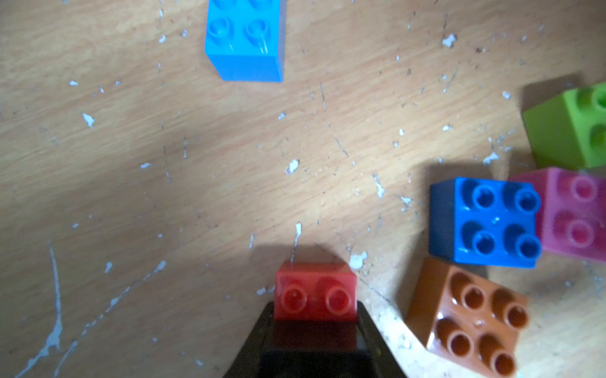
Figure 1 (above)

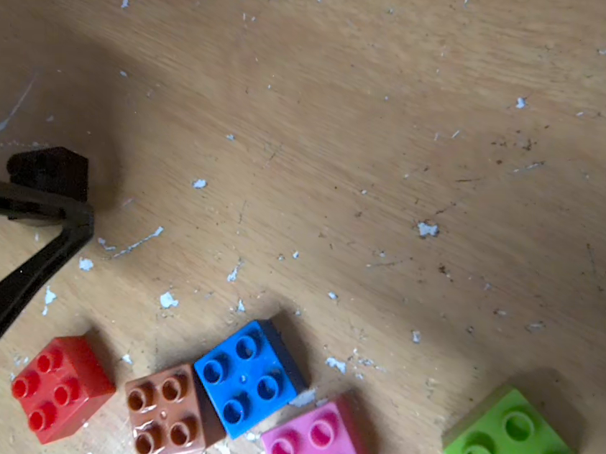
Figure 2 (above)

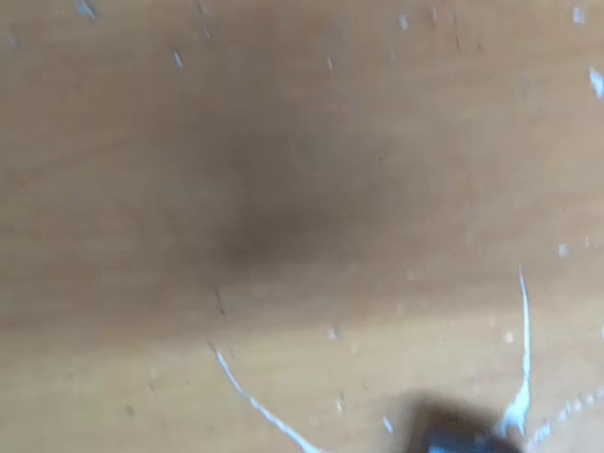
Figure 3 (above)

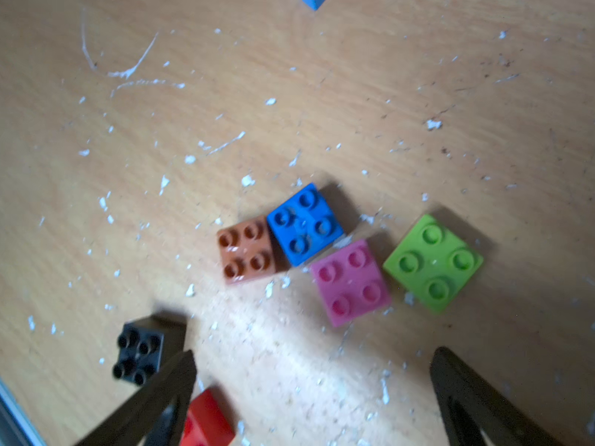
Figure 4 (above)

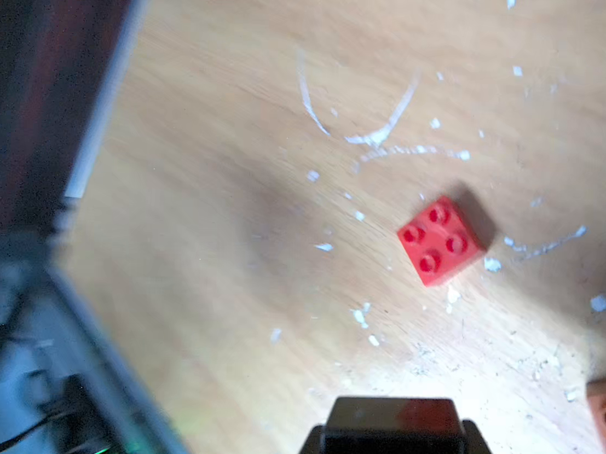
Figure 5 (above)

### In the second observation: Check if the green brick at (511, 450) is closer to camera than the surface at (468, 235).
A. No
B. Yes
B

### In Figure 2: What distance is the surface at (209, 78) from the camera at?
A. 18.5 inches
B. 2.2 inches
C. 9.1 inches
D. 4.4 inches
C

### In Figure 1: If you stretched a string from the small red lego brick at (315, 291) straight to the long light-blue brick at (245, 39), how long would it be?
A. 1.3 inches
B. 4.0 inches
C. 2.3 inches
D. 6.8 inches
B

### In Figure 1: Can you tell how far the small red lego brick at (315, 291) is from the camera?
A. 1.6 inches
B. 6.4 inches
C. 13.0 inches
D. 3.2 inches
D

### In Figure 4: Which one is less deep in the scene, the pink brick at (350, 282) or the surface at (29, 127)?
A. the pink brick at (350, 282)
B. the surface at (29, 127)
A

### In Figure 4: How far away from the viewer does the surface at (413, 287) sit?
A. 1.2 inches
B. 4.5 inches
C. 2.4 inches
B

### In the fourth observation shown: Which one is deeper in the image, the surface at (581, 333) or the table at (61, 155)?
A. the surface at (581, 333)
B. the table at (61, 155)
B

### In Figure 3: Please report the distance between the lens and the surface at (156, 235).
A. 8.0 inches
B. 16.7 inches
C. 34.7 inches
A

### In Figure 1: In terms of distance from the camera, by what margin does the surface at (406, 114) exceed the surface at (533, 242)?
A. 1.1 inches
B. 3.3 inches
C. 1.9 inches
A

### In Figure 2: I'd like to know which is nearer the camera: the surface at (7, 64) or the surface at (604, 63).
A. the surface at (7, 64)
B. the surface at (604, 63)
B

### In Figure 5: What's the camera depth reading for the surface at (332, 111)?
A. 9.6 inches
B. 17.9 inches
A

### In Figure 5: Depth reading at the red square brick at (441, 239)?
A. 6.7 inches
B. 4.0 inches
A

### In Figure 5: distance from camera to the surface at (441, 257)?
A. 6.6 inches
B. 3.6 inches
A

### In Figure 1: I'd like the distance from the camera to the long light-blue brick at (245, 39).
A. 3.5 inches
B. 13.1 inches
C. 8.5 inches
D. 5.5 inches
A

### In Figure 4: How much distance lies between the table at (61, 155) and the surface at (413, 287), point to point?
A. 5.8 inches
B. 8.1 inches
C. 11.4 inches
C

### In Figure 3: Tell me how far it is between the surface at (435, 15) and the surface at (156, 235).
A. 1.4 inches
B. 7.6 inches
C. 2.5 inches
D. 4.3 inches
D

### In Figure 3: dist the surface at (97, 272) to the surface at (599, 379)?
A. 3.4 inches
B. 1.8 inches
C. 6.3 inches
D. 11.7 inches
C

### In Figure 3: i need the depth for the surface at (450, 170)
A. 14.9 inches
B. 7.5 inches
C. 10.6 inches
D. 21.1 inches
B

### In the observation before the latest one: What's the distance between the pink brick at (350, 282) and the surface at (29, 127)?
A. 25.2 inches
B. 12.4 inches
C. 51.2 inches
B

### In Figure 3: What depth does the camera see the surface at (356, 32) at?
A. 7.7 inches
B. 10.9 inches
A

